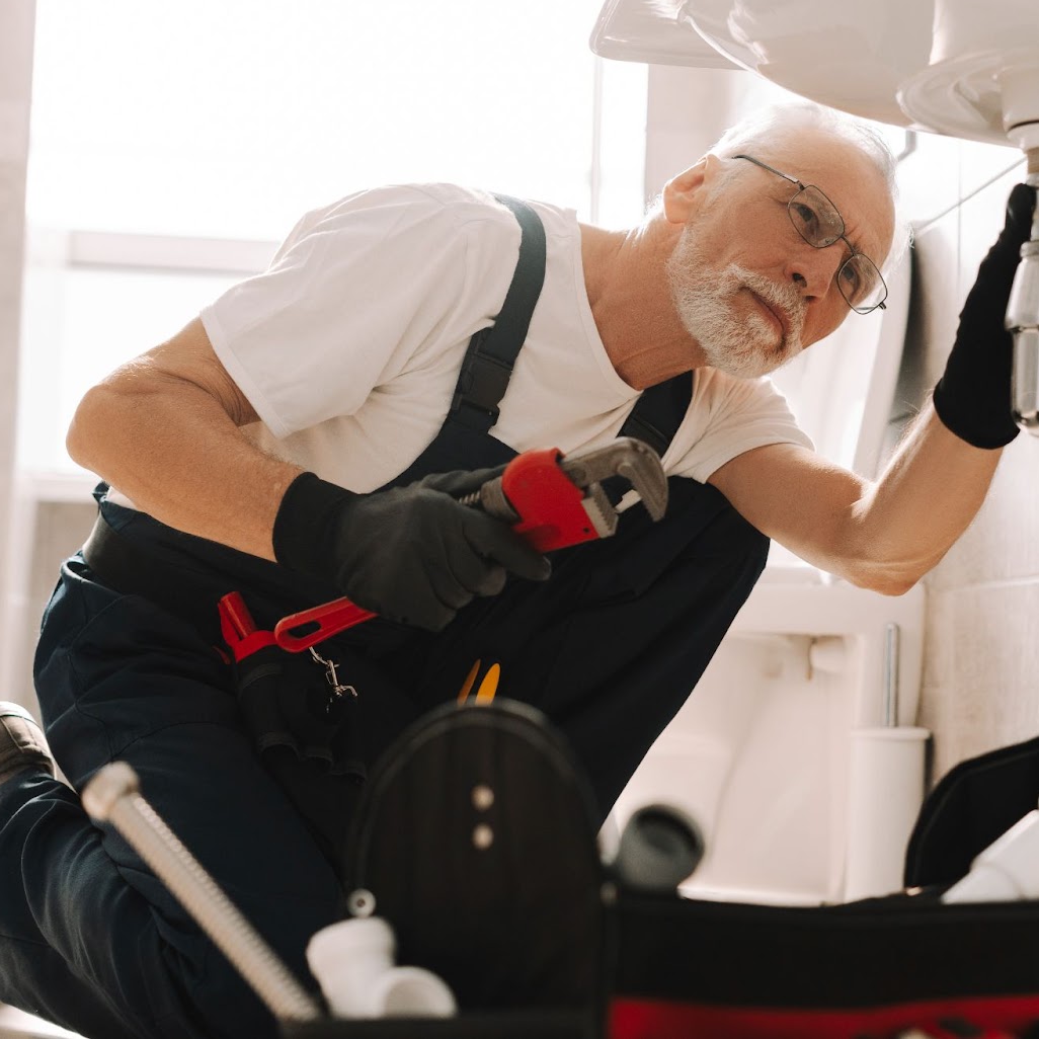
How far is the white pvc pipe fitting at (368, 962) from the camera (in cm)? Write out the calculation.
Edge pixels: (317, 983), (446, 984)
True size ≈ 4.6 cm
Size in pixels = sqrt((446 - 317)^2 + (984 - 983)^2) = 129 px
Focal length ≈ 1530 px
Distance from the camera = focal length * true size / size in pixels = 1530 * 4.6 / 129 = 54.6 cm
